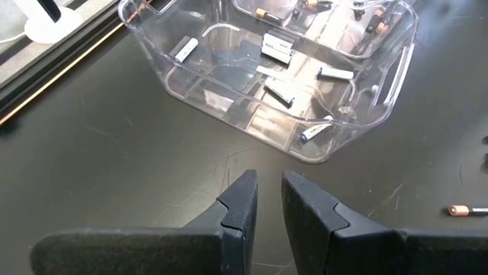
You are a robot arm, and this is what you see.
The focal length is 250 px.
Which would a vertical shutter slit moving right-to-left across the frame expose last, the dark copper-tipped battery at (458, 210) or the silvery-white battery at (309, 134)? the silvery-white battery
If someone looked at this image through the back of the sheet, on which side of the dark copper-tipped battery at (458, 210) would they see the white battery at (329, 72), right or left? right
Suppose a robot drags the white battery at (329, 72) a little to the right. Relative to the image, is that toward the centre or away from the centre? away from the centre
With pixel x growing to the right, is the gripper's x-coordinate smaller or larger than the silvery-white battery at (309, 134)'s in the camera image? smaller
